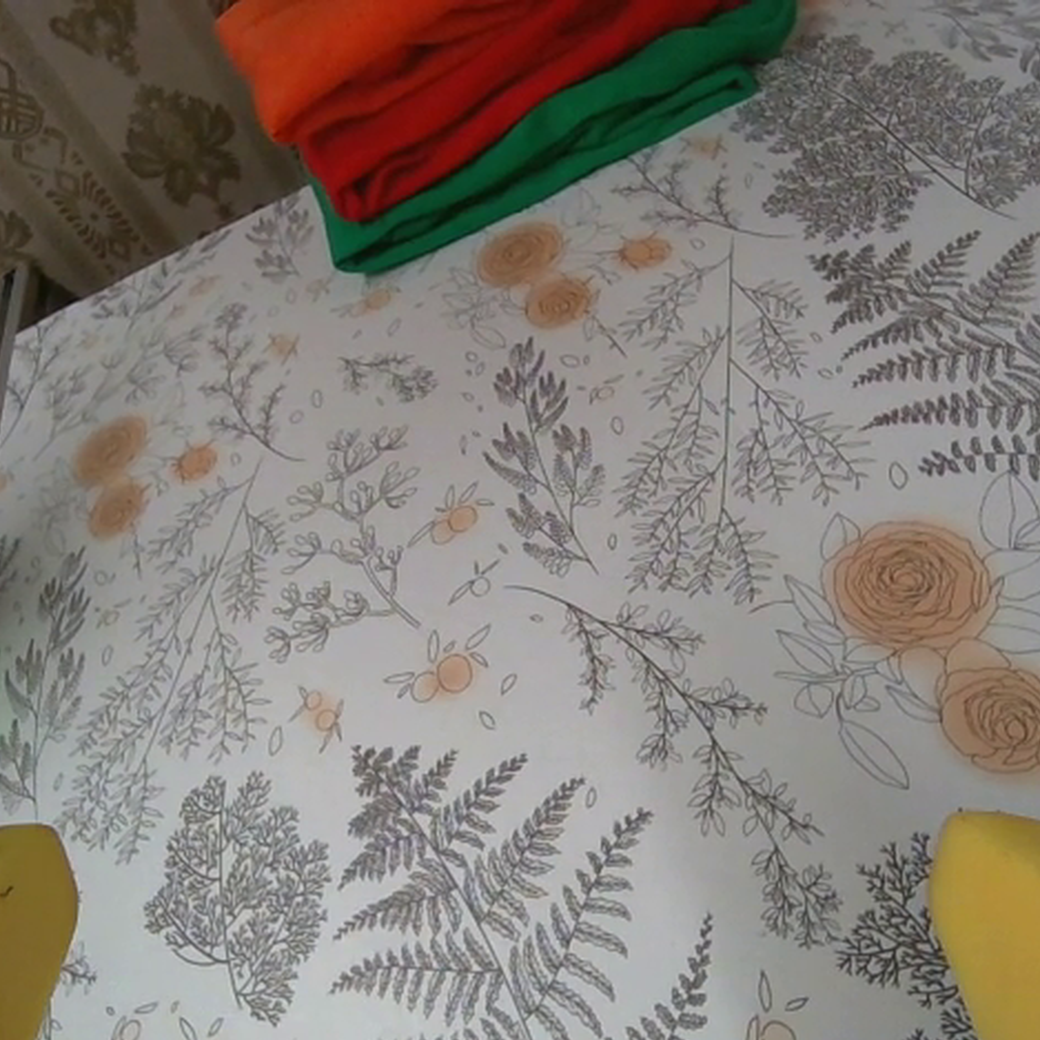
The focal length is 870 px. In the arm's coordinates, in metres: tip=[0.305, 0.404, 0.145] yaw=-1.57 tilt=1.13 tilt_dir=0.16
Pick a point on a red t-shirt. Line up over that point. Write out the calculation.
Red t-shirt: at (508, 78)
Where the gripper would land: (681, 1032)
Error right in the picture ~ -0.014 m
Error up in the picture ~ 0.344 m
Picture right, in the arm's axes = (cos(yaw), sin(yaw)) = (cos(-1.57), sin(-1.57)) = (0.001, -1.000)
Picture up, in the arm's axes = (-sin(yaw), cos(yaw)) = (1.000, 0.001)
Move = error right * picture right + error up * picture up = -0.014 * (0.001, -1.000) + 0.344 * (1.000, 0.001) = (0.344, 0.014) m
Goal = tip + move = (0.305, 0.404) + (0.344, 0.014) = (0.649, 0.418) m
Distance to move = sqrt(0.344**2 + 0.014**2) = 0.344 m
Lined up already (within 0.02 m)? 0.344 >= 0.02, so no
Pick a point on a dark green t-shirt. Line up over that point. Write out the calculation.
Dark green t-shirt: at (597, 123)
Where the gripper would land: (681, 1032)
Error right in the picture ~ 0.017 m (measured in the arm's xy plane; from this camera angle, the point appears left of the landing spot)
Error up in the picture ~ 0.341 m
Picture right, in the arm's axes = (cos(yaw), sin(yaw)) = (cos(-1.57), sin(-1.57)) = (0.001, -1.000)
Picture up, in the arm's axes = (-sin(yaw), cos(yaw)) = (1.000, 0.001)
Move = error right * picture right + error up * picture up = 0.017 * (0.001, -1.000) + 0.341 * (1.000, 0.001) = (0.341, -0.017) m
Goal = tip + move = (0.305, 0.404) + (0.341, -0.017) = (0.646, 0.387) m
Distance to move = sqrt(0.341**2 + (-0.017)**2) = 0.341 m
Lined up already (within 0.02 m)? 0.341 >= 0.02, so no
